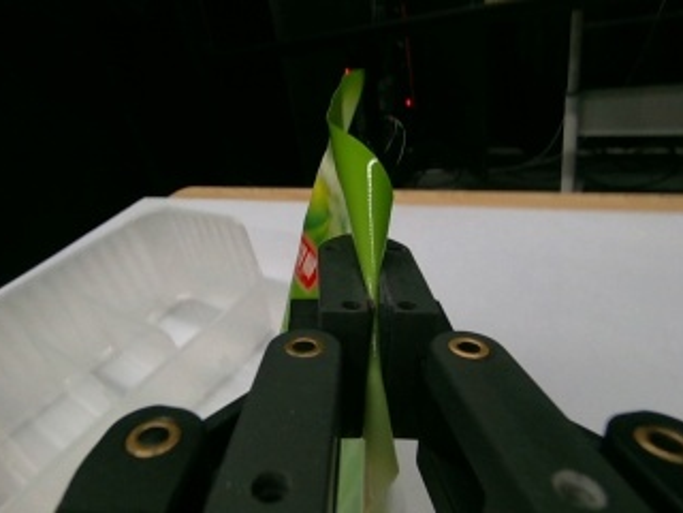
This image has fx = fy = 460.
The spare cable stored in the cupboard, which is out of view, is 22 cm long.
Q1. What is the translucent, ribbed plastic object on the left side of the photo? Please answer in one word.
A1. Tray

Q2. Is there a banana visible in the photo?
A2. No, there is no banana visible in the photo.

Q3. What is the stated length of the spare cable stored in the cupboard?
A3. 22 cm

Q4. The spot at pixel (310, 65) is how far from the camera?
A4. Somewhere near 145.2 centimetres.

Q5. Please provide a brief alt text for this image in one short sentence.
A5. A black robotic gripper holds a green package above a white surface beside a clear plastic tray.

